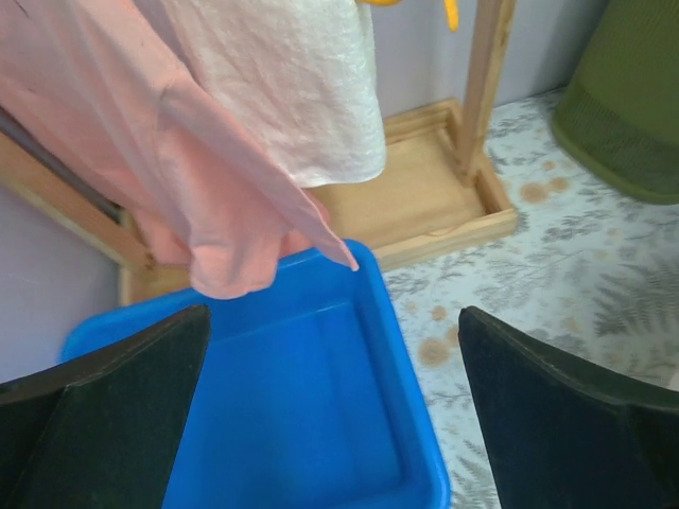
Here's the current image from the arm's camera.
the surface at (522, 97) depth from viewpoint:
69.9 centimeters.
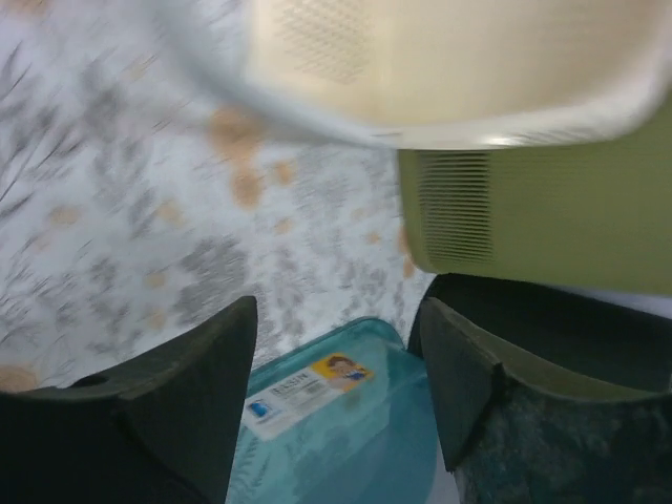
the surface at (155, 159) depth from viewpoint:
27.2 centimeters.
